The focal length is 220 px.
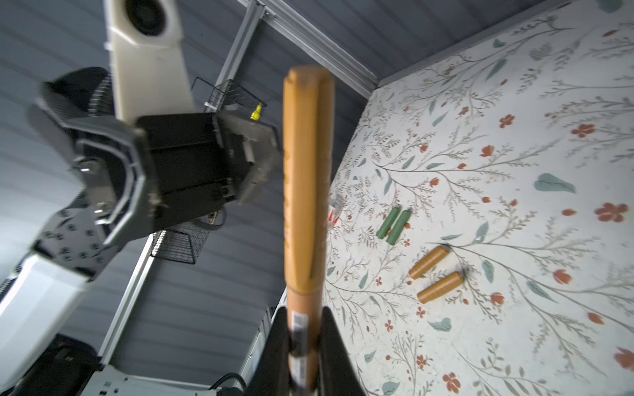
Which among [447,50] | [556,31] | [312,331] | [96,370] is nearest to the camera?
[312,331]

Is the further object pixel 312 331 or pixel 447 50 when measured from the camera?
pixel 447 50

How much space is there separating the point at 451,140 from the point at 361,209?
20.6 centimetres

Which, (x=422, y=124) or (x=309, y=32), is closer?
(x=422, y=124)

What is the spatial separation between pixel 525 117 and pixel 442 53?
0.882 ft

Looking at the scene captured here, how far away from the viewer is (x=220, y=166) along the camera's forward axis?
160 mm

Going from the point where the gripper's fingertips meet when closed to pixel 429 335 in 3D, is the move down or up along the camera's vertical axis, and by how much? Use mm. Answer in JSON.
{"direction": "down", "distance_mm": 107}

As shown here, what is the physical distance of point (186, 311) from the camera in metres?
0.627

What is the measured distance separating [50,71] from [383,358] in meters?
0.817

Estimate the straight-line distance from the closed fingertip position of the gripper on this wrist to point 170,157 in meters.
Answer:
0.123

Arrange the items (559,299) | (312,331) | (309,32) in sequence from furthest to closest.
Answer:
(309,32) → (559,299) → (312,331)

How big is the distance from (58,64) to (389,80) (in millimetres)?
778

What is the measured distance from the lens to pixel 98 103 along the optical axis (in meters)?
0.172

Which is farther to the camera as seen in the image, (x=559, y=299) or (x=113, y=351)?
(x=113, y=351)

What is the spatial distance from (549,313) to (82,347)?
563 mm

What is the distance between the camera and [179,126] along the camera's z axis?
14.4 centimetres

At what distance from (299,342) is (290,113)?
0.213 feet

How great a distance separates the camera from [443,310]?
26.1cm

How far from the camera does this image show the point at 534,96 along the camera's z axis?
261 millimetres

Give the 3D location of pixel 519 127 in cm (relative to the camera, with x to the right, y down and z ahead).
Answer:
(25.2, -7.4, 26.2)

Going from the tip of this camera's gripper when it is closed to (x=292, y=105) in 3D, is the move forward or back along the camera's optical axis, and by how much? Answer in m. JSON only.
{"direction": "back", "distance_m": 0.050}

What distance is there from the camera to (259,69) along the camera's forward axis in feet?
1.967

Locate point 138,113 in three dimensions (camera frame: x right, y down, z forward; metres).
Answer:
(-0.106, -0.048, 0.140)

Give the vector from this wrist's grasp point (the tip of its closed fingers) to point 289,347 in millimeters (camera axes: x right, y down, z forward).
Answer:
(-6, -9, -30)

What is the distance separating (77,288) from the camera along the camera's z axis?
0.681ft

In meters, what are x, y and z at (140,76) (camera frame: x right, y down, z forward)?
(-0.101, -0.067, 0.134)

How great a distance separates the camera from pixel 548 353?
18.1 centimetres
